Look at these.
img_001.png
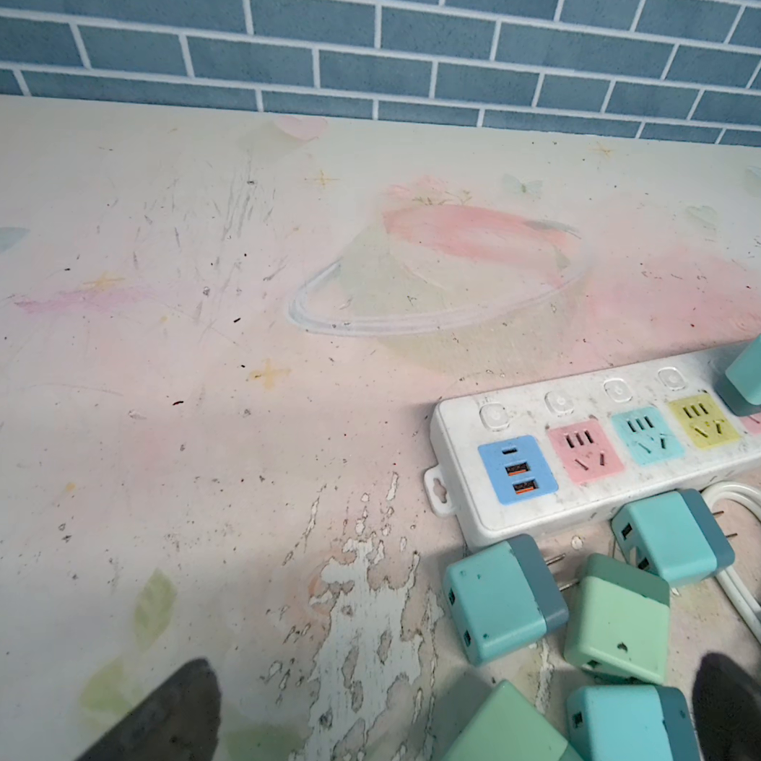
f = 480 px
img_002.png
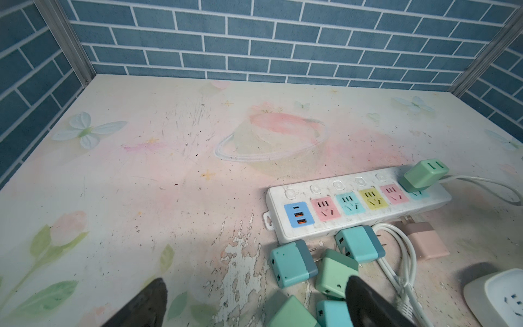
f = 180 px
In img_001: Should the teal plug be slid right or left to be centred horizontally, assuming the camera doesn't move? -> left
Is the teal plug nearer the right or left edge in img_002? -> right
